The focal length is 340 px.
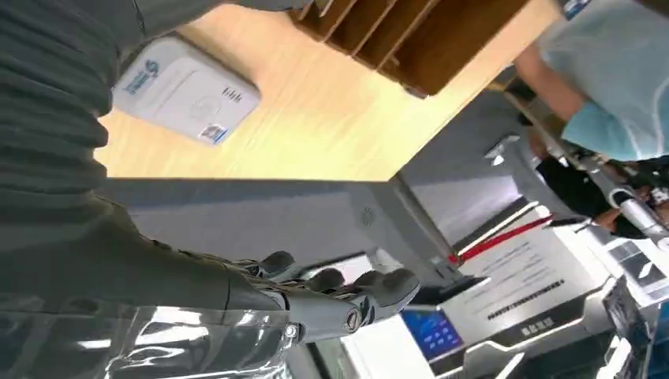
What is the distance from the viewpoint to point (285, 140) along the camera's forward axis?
0.49 m

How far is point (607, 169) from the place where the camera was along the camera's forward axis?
5.713 ft

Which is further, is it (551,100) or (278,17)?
(551,100)

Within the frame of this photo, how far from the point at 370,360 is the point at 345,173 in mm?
2933

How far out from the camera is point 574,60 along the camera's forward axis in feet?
2.62

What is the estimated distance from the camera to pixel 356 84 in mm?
467

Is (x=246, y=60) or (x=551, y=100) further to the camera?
(x=551, y=100)

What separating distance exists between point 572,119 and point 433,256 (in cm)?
88.4

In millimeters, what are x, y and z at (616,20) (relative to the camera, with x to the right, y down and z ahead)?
(616, -377, 741)

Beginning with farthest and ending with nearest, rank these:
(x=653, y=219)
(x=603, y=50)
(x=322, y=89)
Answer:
1. (x=653, y=219)
2. (x=603, y=50)
3. (x=322, y=89)

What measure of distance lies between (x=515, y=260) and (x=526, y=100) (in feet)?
13.52

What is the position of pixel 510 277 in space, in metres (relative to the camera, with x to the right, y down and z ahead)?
(2.981, 1.456, 5.784)

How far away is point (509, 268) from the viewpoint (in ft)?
18.97

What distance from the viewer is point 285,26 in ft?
1.13

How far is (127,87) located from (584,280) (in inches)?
248.70

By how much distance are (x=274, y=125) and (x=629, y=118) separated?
2.617 feet

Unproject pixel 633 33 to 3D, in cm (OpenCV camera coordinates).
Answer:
(63.3, -33.7, 71.9)

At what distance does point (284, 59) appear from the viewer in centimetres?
37.4

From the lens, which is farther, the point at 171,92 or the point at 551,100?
the point at 551,100

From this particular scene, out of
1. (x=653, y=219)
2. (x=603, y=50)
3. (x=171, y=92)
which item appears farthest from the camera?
(x=653, y=219)

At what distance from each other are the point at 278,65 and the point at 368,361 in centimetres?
323.2

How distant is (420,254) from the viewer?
1.53m

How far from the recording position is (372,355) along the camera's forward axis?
315.7cm
